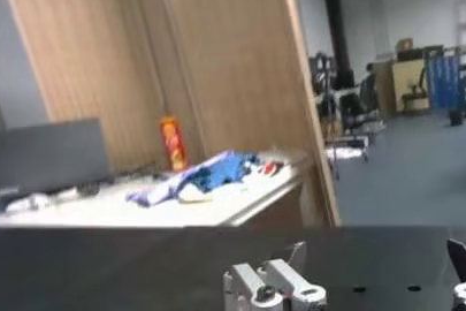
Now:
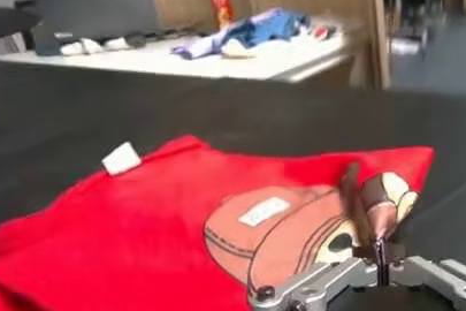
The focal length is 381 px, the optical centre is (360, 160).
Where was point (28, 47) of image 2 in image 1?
out of view
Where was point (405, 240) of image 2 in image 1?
out of view
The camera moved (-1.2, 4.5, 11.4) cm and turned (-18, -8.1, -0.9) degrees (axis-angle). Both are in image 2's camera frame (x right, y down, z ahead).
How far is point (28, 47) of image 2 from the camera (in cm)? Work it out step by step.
Match in image 1: out of view, so can't triangulate
Estimated depth: about 125.1 cm
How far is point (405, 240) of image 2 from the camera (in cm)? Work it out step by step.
Match in image 1: out of view, so can't triangulate
Estimated depth: about 25.1 cm
